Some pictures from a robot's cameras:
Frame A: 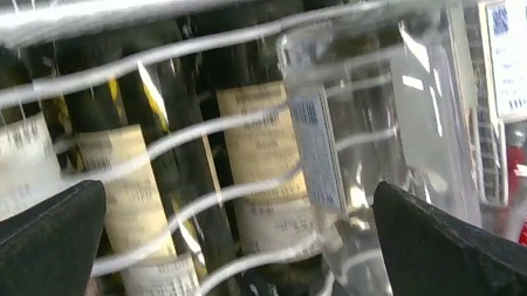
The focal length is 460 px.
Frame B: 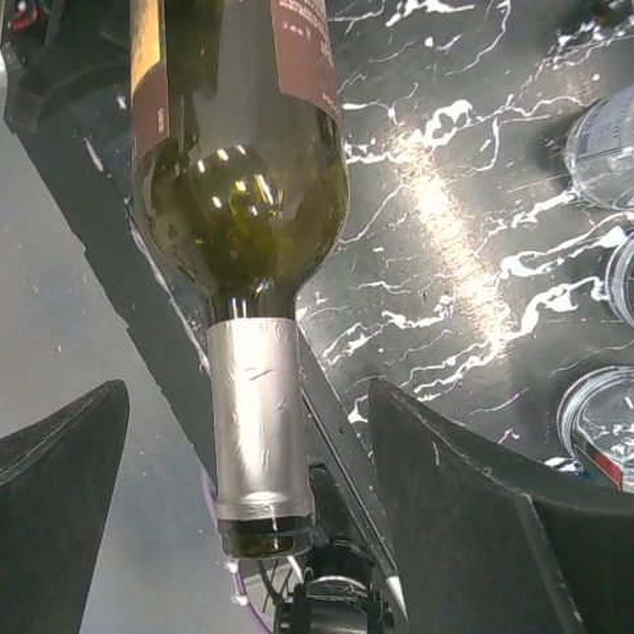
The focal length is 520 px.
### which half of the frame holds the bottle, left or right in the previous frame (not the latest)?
left

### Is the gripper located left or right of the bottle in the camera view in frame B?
left

